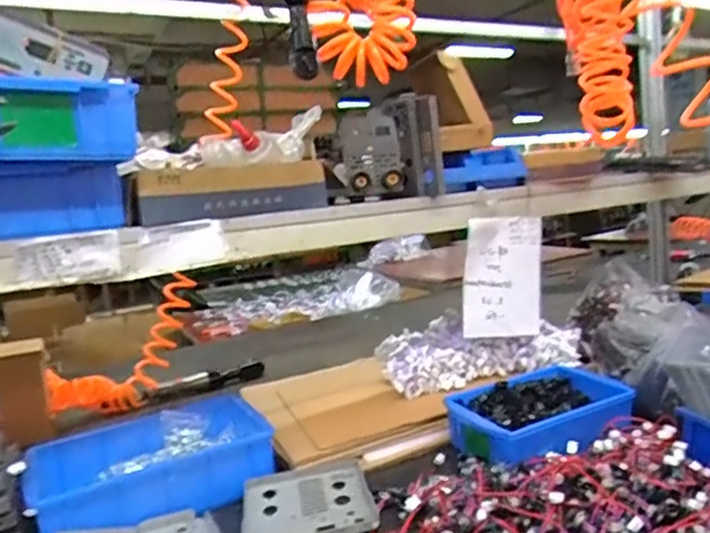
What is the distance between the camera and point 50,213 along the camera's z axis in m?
0.769

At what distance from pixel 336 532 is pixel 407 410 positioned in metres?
0.351

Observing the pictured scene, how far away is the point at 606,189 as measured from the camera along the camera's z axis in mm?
1273

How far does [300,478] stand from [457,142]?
2.158 feet

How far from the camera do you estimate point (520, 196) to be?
1117 millimetres

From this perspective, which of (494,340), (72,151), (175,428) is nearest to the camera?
(72,151)

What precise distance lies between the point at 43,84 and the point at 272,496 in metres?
0.578

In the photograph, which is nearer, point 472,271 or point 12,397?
point 472,271

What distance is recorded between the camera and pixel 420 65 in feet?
3.817

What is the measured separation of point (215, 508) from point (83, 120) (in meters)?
0.515

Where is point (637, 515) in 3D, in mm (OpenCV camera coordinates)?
(304, 267, 620)

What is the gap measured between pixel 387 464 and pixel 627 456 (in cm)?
34.9

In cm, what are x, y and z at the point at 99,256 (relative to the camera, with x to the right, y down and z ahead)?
(-30.3, -1.3, 77.1)

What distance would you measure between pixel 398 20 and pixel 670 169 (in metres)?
0.930

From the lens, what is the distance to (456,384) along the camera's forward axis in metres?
1.050

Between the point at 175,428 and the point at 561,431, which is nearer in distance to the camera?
the point at 561,431

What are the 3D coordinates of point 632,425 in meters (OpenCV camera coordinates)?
(0.386, 0.221, 0.799)

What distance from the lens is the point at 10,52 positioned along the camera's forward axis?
0.723m

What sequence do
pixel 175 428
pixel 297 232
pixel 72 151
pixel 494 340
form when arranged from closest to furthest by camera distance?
pixel 72 151, pixel 297 232, pixel 175 428, pixel 494 340

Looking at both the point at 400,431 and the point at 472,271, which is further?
the point at 472,271

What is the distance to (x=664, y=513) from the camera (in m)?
0.639

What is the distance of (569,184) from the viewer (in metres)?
1.241

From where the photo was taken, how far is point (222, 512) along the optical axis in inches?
32.11
